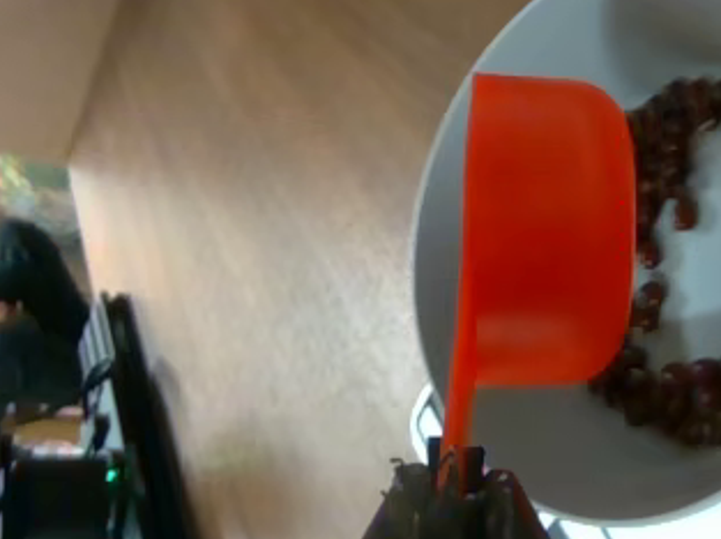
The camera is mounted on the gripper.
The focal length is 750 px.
Tell me the distance from the viewpoint to the scoop. Give it in centimeters. Return JSON.
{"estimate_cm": 11.2}

How long is the scoop in reality in centimeters? Return JSON.
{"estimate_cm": 5.0}

Please check if the scoop's width goes beyond 1 centimetre. Return JSON.
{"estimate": true}

